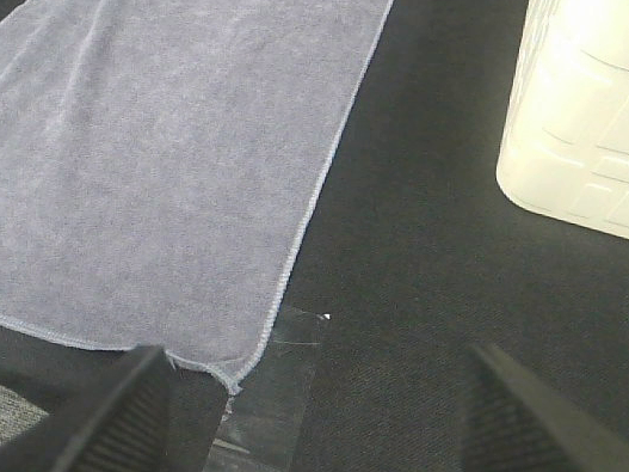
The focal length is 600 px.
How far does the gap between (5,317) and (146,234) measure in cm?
10.0

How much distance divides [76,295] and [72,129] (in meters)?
0.15

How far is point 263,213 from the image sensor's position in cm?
43.2

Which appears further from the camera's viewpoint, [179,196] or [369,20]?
[369,20]

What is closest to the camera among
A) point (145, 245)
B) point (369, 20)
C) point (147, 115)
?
point (145, 245)

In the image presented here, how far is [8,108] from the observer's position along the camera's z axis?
1.554ft

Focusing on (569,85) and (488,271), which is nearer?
(569,85)

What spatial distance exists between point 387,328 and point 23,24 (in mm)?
418

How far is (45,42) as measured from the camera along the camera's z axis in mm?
520

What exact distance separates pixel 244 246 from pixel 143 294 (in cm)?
7.4

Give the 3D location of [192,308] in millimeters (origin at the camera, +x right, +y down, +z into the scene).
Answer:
(-78, 47, 385)

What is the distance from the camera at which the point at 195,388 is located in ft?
1.17

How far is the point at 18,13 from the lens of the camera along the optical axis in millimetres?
540

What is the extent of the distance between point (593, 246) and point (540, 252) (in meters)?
0.04

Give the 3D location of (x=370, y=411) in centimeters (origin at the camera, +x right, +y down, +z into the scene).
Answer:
(3.3, 10.4, 35.5)

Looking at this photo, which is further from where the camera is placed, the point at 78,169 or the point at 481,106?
the point at 481,106

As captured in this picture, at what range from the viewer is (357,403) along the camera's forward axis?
0.36 metres

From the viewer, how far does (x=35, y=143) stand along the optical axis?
0.46 meters

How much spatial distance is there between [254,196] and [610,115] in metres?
0.24

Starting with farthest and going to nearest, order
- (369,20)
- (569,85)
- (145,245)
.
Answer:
1. (369,20)
2. (145,245)
3. (569,85)

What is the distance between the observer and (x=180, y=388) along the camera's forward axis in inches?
13.96

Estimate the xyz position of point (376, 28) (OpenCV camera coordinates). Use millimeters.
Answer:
(58, -196, 564)

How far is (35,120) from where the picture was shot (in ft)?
1.53
